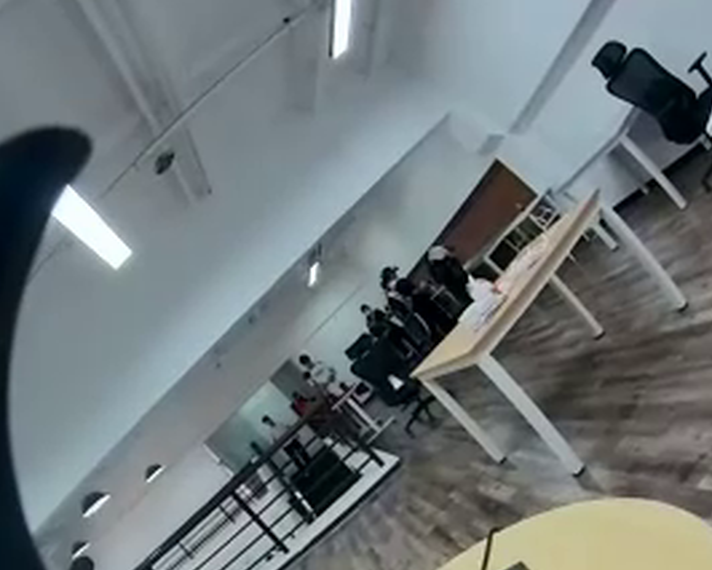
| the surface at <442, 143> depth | 6.0 metres |
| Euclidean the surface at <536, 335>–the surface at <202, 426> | 4.0 metres |
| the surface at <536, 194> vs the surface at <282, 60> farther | the surface at <536, 194> |
